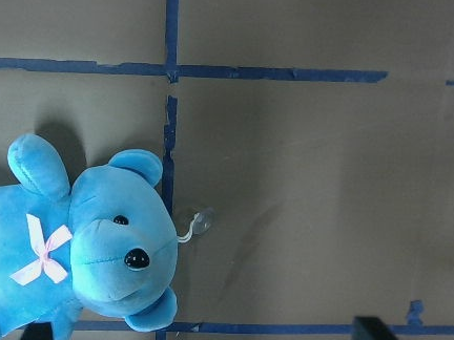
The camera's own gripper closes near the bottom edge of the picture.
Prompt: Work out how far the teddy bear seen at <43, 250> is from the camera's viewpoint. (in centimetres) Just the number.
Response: 38

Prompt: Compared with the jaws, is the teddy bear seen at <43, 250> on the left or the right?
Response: left

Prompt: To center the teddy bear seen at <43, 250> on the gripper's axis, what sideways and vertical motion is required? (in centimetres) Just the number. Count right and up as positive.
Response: -10, -4

